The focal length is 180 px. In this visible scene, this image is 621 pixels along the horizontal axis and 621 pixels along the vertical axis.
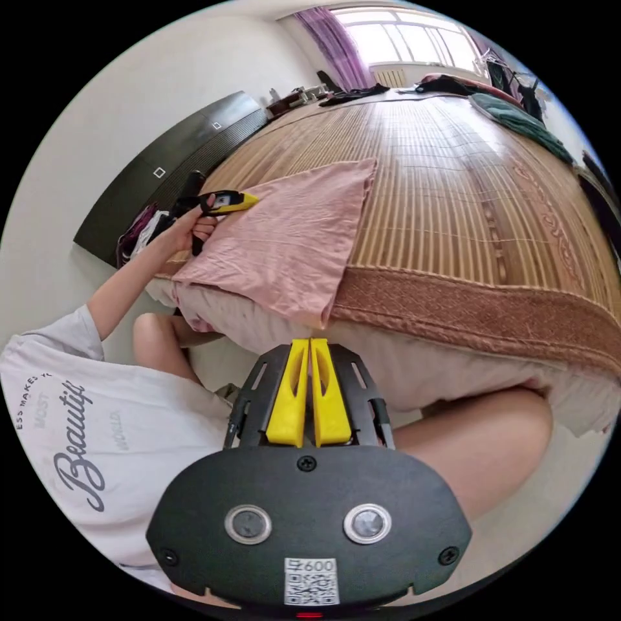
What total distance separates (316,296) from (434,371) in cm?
17.9

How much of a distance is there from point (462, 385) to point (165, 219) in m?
1.579

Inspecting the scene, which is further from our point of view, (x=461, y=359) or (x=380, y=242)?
(x=380, y=242)

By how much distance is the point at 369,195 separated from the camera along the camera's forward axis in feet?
0.930

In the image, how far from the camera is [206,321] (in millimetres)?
551

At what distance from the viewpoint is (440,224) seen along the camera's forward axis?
0.688ft

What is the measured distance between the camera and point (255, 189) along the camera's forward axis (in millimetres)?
473

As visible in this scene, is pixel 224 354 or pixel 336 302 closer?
pixel 336 302

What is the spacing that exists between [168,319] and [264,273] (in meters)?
0.680

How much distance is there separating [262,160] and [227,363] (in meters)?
1.352

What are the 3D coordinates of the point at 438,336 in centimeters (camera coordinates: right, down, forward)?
(14.8, 2.0, 17.3)

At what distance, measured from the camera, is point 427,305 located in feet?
0.621

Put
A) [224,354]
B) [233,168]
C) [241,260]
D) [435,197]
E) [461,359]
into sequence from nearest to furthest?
[461,359]
[435,197]
[241,260]
[233,168]
[224,354]

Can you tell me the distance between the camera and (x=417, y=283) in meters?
0.202

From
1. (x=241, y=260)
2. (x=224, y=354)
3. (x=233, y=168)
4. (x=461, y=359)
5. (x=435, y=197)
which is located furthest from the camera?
(x=224, y=354)

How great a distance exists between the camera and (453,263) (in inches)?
7.36

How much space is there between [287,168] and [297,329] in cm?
58.2

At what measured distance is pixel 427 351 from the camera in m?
0.182

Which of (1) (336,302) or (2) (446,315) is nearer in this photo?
(2) (446,315)

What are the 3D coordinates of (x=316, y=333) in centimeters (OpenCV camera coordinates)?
(1.4, 2.2, 26.1)

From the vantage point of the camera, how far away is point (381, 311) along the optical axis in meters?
0.212

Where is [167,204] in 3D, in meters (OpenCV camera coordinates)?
(-1.317, -1.076, 1.220)

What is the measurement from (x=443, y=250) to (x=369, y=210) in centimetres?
14.3
